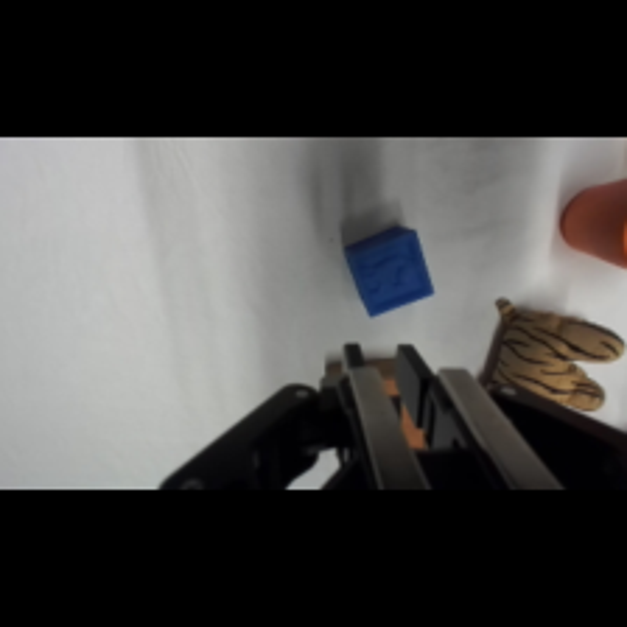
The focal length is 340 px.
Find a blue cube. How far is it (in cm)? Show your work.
Pixel: (387, 270)
Edges: (355, 283), (424, 257)
Apparent size = √((424 − 355)² + (283 − 257)²) = 74 px
Actual size ≈ 5.5 cm
Depth = focal length × actual size / apparent size = 340 × 5.5 / 74 = 25.3 cm
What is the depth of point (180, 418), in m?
0.361
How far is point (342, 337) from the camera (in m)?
0.334
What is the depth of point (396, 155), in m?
0.286
